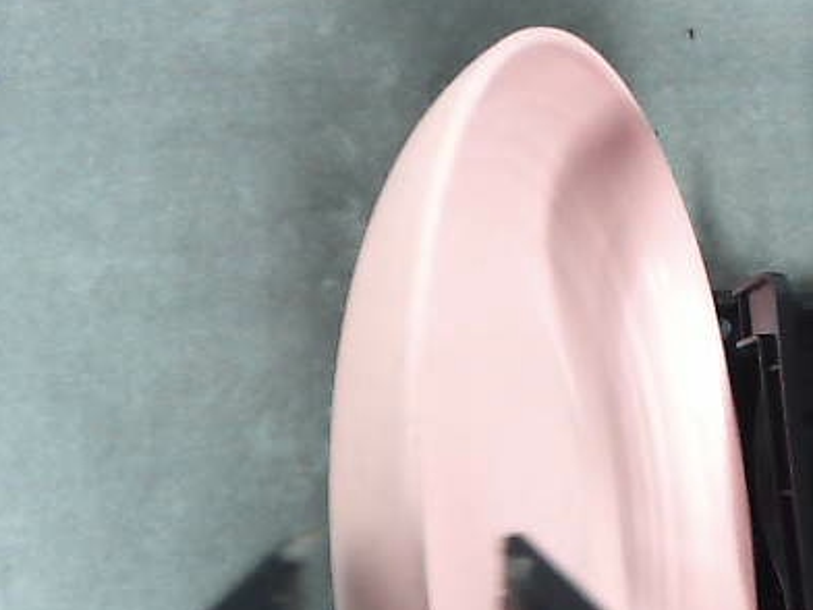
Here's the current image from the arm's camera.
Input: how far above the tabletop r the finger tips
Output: The drop is 175 millimeters.
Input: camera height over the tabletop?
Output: The camera is at 301 millimeters.
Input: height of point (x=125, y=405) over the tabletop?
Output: Its height is 0 millimeters.
